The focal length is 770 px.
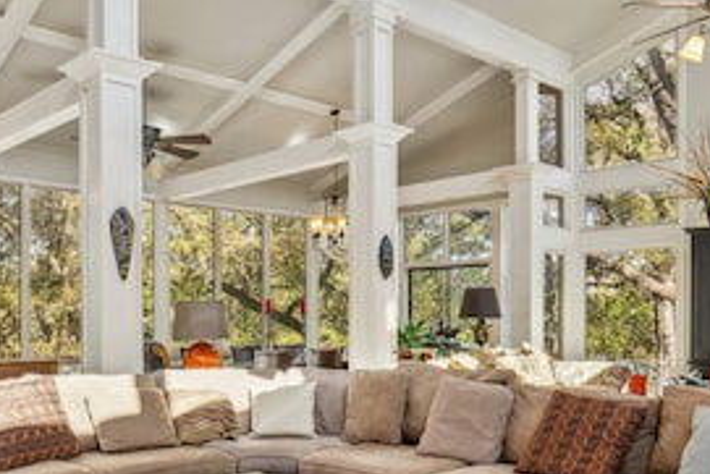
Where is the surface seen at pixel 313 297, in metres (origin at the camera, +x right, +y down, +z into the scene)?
(-0.61, 0.87, 10.78)

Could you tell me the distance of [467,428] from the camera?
406 centimetres

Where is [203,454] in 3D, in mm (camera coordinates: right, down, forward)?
(-857, 1223, 4191)

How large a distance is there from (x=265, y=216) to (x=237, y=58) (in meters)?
3.19

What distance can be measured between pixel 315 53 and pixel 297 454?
463 cm

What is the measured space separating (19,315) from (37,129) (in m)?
2.61

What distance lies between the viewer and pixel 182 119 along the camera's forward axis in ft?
27.4

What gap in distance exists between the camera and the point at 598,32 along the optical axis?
8.60m

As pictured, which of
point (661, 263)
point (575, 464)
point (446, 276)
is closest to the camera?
point (575, 464)

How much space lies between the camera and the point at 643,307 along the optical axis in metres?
8.42

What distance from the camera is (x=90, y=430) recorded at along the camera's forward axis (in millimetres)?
4139

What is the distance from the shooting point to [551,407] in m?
3.73

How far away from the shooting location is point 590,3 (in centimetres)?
808

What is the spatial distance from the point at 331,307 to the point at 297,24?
4759mm

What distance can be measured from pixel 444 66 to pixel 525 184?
5.24ft

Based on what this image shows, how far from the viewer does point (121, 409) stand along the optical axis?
426cm

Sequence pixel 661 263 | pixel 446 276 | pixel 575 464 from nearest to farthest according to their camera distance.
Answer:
pixel 575 464 → pixel 661 263 → pixel 446 276

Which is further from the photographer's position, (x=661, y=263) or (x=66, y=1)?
(x=661, y=263)

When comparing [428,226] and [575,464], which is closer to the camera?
[575,464]

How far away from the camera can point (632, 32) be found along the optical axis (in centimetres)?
842

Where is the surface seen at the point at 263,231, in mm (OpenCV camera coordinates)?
(-1249, -42, 10332)

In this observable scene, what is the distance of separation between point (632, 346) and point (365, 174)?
12.8 feet

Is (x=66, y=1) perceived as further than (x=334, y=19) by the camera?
No
